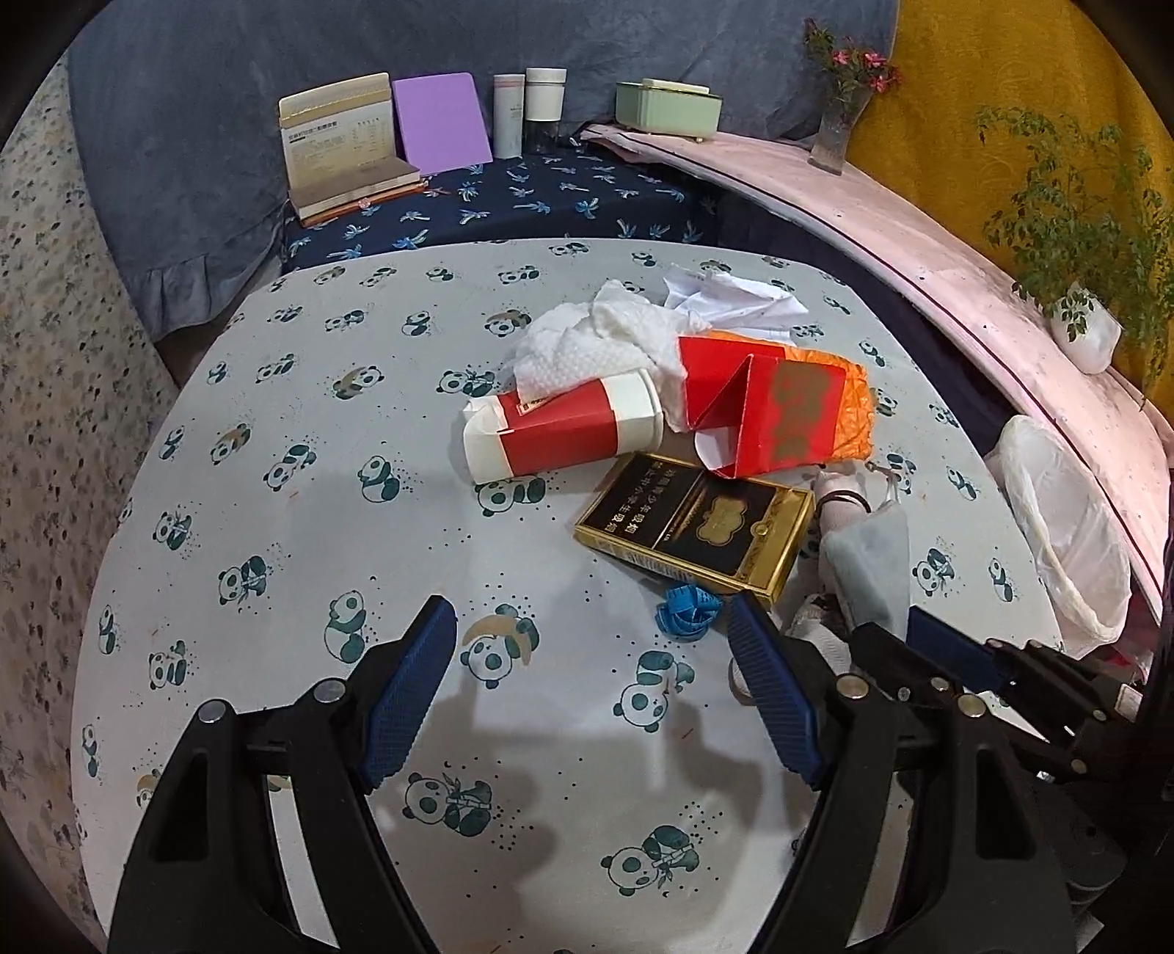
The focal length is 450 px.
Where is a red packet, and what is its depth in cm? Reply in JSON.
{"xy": [760, 412], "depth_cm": 18.2}
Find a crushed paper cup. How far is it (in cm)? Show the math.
Location: (613, 415)
Edge pixels: (464, 444), (660, 404)
Apparent span = √((660 − 464)² + (444 − 404)²) = 200 px
Real span ≈ 8.5 cm
Distance = focal length × real span / apparent span = 450 × 8.5 / 200 = 19.1 cm
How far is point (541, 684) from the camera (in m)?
0.169
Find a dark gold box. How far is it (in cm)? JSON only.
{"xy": [670, 518], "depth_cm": 18.8}
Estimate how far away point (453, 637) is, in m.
0.111
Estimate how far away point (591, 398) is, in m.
0.190
